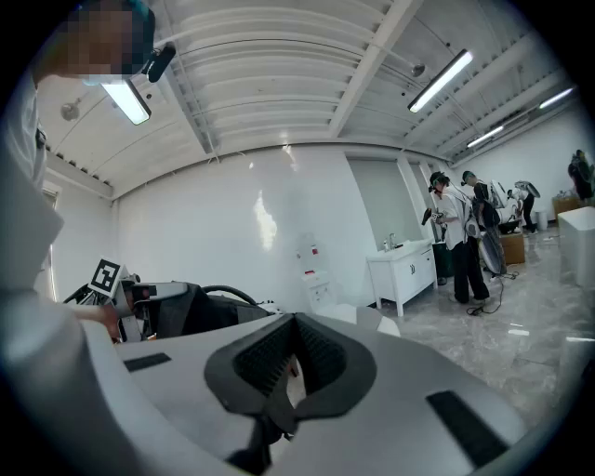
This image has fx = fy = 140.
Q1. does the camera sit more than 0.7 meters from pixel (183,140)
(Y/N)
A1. Y

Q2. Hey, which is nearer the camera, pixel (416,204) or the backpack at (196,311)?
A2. The backpack at (196,311)

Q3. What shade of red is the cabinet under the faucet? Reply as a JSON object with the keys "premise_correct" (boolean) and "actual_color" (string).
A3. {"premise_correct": false, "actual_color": "white"}

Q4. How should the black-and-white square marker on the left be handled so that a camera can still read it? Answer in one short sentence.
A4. Hold it by its edges and keep the printed pattern clean and uncovered.

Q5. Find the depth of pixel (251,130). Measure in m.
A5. 1.60 meters

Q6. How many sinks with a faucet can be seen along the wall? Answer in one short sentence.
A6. There is one sink with a faucet.

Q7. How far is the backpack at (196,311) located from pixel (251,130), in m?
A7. 2.22 meters

